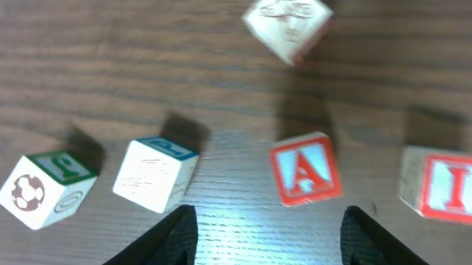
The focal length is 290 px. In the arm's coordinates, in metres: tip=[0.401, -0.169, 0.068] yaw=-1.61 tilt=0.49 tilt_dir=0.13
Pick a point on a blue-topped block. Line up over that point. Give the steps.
Blue-topped block: at (155, 173)
Spot straight below the gripper: (272, 189)
Gap right in the picture ≈ -0.060 m
Gap up in the picture ≈ 0.006 m
Picture right, in the arm's axes = (cos(yaw), sin(yaw)) = (cos(-1.61), sin(-1.61)) = (-0.039, -0.999)
Picture up, in the arm's axes = (-sin(yaw), cos(yaw)) = (0.999, -0.039)
Move = gap right × picture right + gap up × picture up = -0.060 × (-0.039, -0.999) + 0.006 × (0.999, -0.039) = (0.008, 0.060) m
New position = tip + move = (0.401, -0.169) + (0.008, 0.060) = (0.409, -0.109) m
Length of the move = √(0.008² + 0.060²) = 0.061 m
Lined up before moving (within 0.02 m)? 0.061 ≥ 0.02, so no
